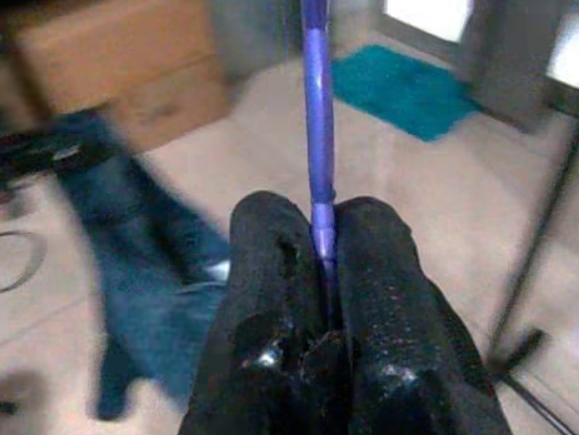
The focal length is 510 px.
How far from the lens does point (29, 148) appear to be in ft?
0.93

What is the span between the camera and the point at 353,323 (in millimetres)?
67

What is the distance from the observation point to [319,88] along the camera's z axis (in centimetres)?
8.6

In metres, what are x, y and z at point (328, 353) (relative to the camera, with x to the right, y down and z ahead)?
(0.005, 0.017, 0.065)

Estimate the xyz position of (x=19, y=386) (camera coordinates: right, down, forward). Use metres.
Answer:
(-0.522, 0.326, 0.989)

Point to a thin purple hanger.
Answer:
(315,81)

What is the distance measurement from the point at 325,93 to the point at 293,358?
0.05 m

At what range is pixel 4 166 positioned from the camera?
289 mm

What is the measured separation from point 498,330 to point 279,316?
0.80 metres

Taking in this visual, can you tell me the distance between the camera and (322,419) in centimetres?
6.2

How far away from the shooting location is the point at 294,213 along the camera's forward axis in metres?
0.09

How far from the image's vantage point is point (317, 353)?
63 mm

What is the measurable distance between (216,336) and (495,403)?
0.04 meters

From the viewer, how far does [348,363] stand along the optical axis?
0.07m
